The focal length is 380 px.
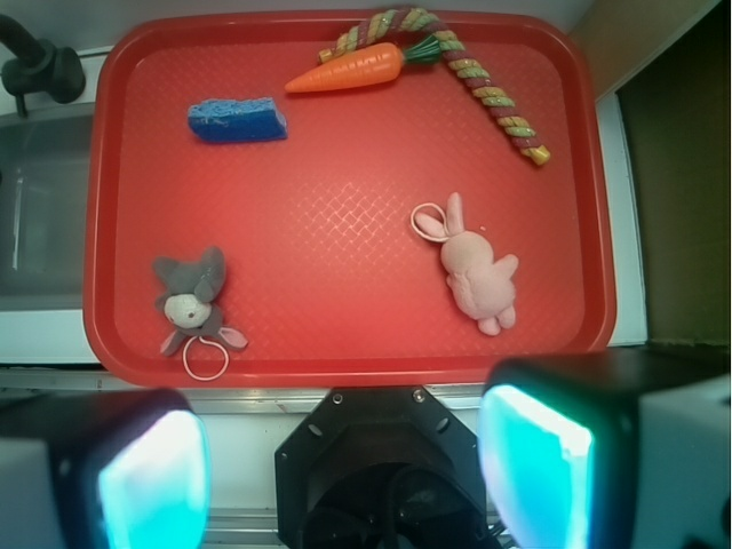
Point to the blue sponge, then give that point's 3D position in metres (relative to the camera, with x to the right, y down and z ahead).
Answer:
[238,119], at (-0.082, -0.121, 0.280)

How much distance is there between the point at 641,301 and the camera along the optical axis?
0.311m

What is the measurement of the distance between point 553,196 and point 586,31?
14.9 centimetres

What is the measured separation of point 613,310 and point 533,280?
6.7 cm

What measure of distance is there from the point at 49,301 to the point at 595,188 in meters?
0.461

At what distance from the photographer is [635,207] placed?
31.5cm

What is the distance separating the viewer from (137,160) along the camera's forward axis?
299 millimetres

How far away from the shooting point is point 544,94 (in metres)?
0.314

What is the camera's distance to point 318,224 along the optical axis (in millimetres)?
299

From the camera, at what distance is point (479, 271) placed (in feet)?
0.928

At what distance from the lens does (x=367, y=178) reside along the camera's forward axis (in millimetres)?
303

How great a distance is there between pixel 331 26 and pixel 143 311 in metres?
0.276

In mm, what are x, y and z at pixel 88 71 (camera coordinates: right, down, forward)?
(-232, -187, 314)

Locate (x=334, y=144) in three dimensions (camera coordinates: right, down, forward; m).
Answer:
(-0.011, -0.110, 0.305)

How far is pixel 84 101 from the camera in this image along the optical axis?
0.313m
